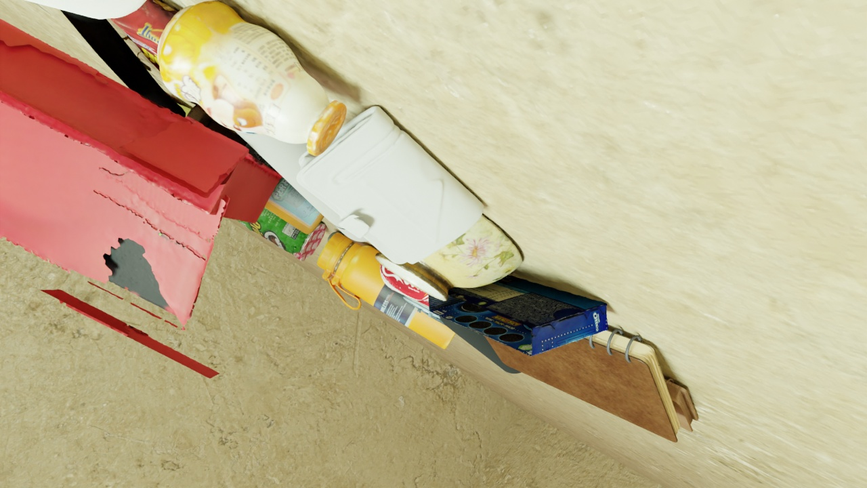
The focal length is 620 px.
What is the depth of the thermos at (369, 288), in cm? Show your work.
Edge pixels: (319, 254), (454, 333)
True size across the view: about 23.4 cm
Apparent size = sqrt((454 - 319)^2 + (333 - 254)^2) = 156 px
Depth = focal length * true size / apparent size = 620 * 23.4 / 156 = 93.0 cm
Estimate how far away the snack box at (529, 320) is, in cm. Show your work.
Edge pixels: (451, 289), (600, 332)
True size across the view: about 13.5 cm
Apparent size = sqrt((600 - 451)^2 + (332 - 289)^2) = 155 px
Depth = focal length * true size / apparent size = 620 * 13.5 / 155 = 54.0 cm
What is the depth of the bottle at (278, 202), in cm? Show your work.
Edge pixels: (188, 111), (313, 230)
True size across the view: about 16.9 cm
Apparent size = sqrt((313 - 188)^2 + (230 - 111)^2) = 173 px
Depth = focal length * true size / apparent size = 620 * 16.9 / 173 = 60.6 cm
